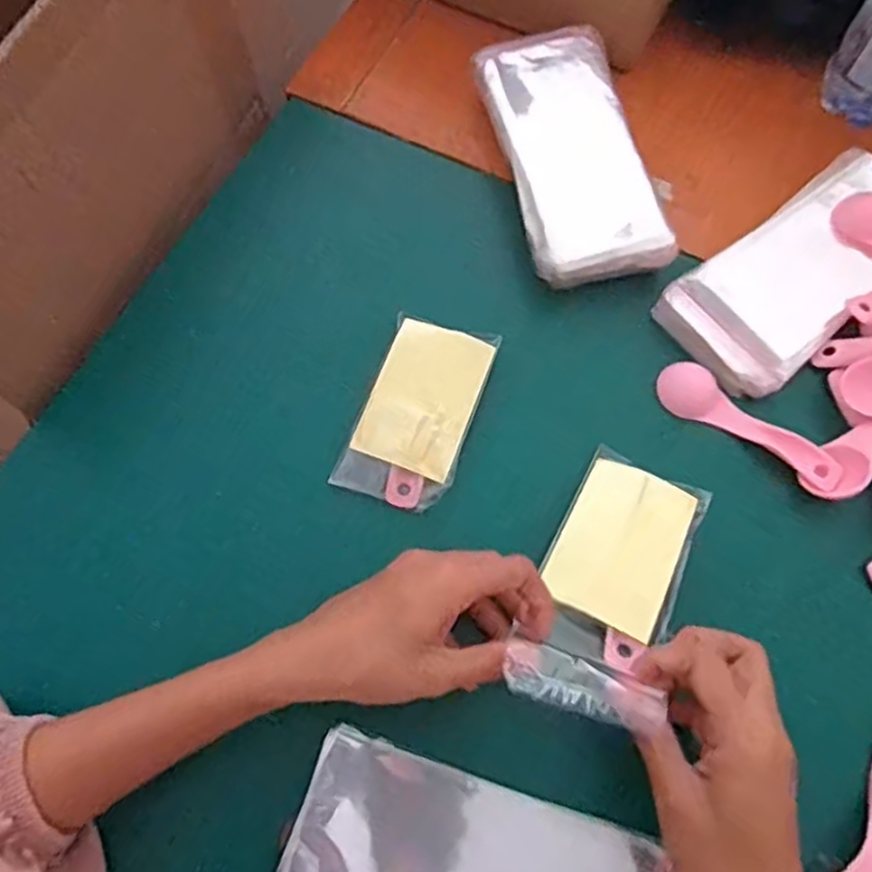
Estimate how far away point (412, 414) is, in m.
0.410
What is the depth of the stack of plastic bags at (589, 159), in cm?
46.4
